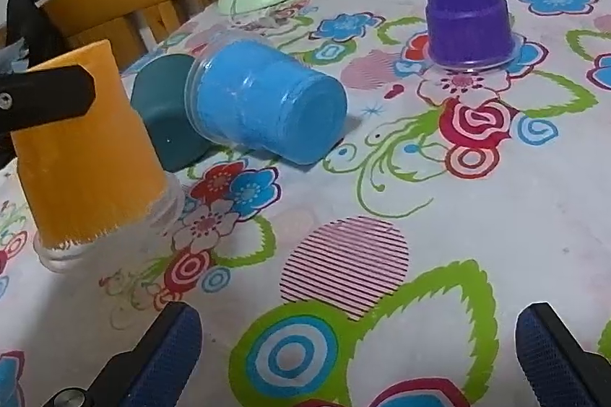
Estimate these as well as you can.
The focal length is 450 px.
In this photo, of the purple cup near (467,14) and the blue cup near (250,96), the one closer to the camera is the blue cup.
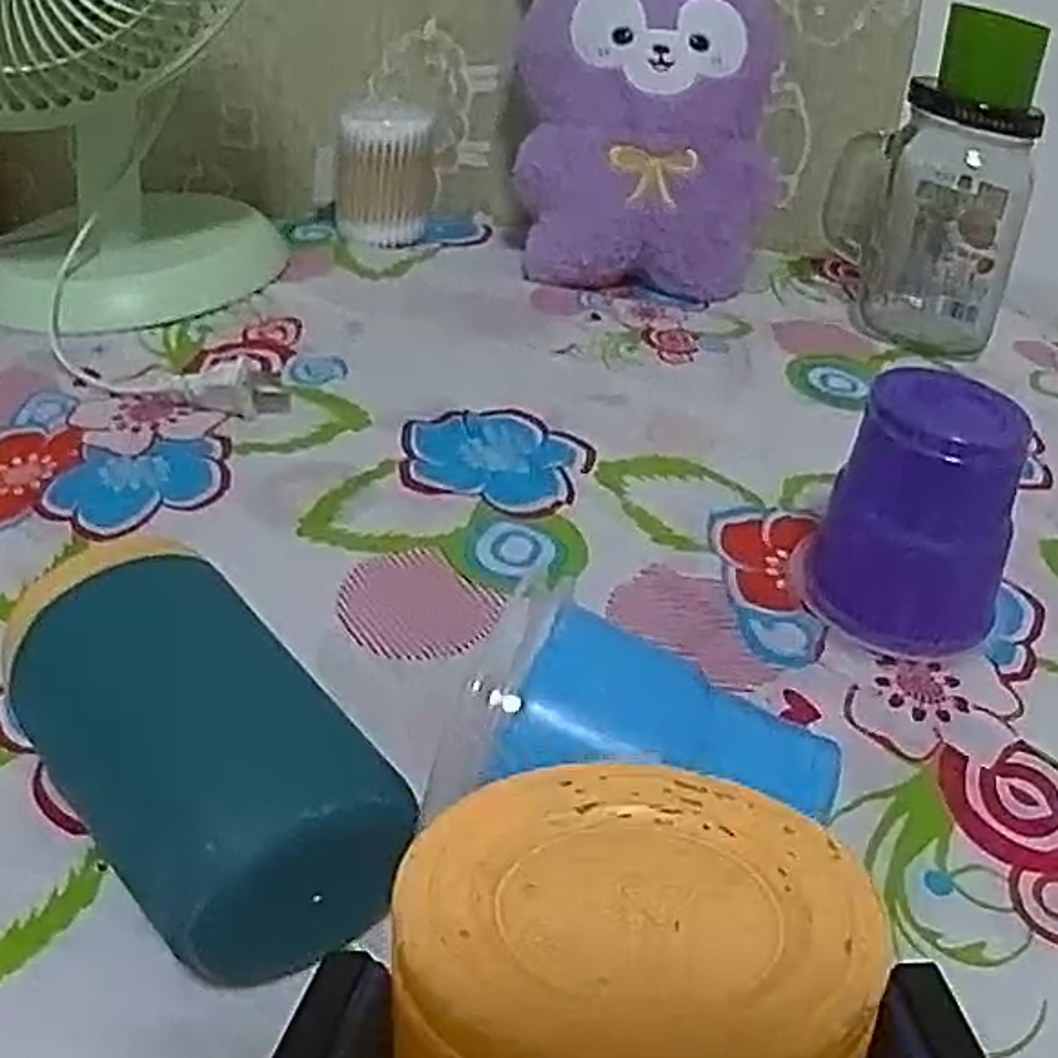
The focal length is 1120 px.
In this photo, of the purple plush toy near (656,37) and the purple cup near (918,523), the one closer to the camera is the purple cup.
